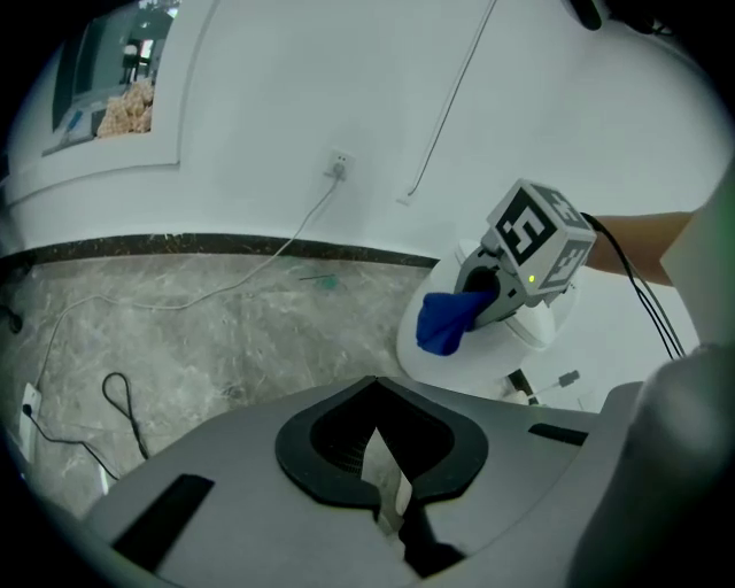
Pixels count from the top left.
The depth at the wall socket at (339, 167) is 535 mm.
The depth at pixel (423, 262) is 1167 mm.
The depth at pixel (265, 314) is 517 mm.
The depth at pixel (249, 160) is 401 mm.
The depth at pixel (301, 162) is 477 mm.
